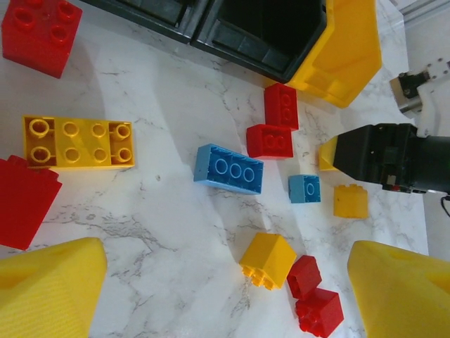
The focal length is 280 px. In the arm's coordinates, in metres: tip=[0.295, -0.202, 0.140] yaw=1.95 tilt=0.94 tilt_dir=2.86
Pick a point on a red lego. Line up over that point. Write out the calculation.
Red lego: pixel (29, 191)
Going straight down, the gripper lands at: (110, 233)
Offset right in the picture ~ -0.053 m
Offset up in the picture ~ 0.024 m
Picture right, in the arm's axes = (cos(yaw), sin(yaw)) = (cos(1.95), sin(1.95)) = (-0.370, 0.929)
Picture up, in the arm's axes = (-sin(yaw), cos(yaw)) = (-0.929, -0.370)
Move = offset right * picture right + offset up * picture up = -0.053 * (-0.370, 0.929) + 0.024 * (-0.929, -0.370) = (-0.003, -0.058) m
Target = tip + move = (0.295, -0.202) + (-0.003, -0.058) = (0.292, -0.260) m
Distance to move = sqrt((-0.003)**2 + (-0.058)**2) = 0.058 m
Already lined up (within 0.02 m)? 0.058 >= 0.02, so no
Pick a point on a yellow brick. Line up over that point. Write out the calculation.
Yellow brick: pixel (57, 142)
Going straight down, the gripper lands at: (110, 233)
Offset right in the picture ~ -0.041 m
Offset up in the picture ~ 0.055 m
Picture right, in the arm's axes = (cos(yaw), sin(yaw)) = (cos(1.95), sin(1.95)) = (-0.370, 0.929)
Picture up, in the arm's axes = (-sin(yaw), cos(yaw)) = (-0.929, -0.370)
Move = offset right * picture right + offset up * picture up = -0.041 * (-0.370, 0.929) + 0.055 * (-0.929, -0.370) = (-0.036, -0.058) m
Target = tip + move = (0.295, -0.202) + (-0.036, -0.058) = (0.259, -0.260) m
Distance to move = sqrt((-0.036)**2 + (-0.058)**2) = 0.068 m
Already lined up (within 0.02 m)? 0.068 >= 0.02, so no
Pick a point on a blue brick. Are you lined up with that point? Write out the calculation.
Blue brick: pixel (222, 168)
Going straight down, the gripper lands at: (110, 233)
Offset right in the picture ~ 0.083 m
Offset up in the picture ~ 0.054 m
Picture right, in the arm's axes = (cos(yaw), sin(yaw)) = (cos(1.95), sin(1.95)) = (-0.370, 0.929)
Picture up, in the arm's axes = (-sin(yaw), cos(yaw)) = (-0.929, -0.370)
Move = offset right * picture right + offset up * picture up = 0.083 * (-0.370, 0.929) + 0.054 * (-0.929, -0.370) = (-0.081, 0.057) m
Target = tip + move = (0.295, -0.202) + (-0.081, 0.057) = (0.214, -0.145) m
Distance to move = sqrt((-0.081)**2 + 0.057**2) = 0.099 m
Lined up (within 0.02 m)? 0.099 >= 0.02, so no
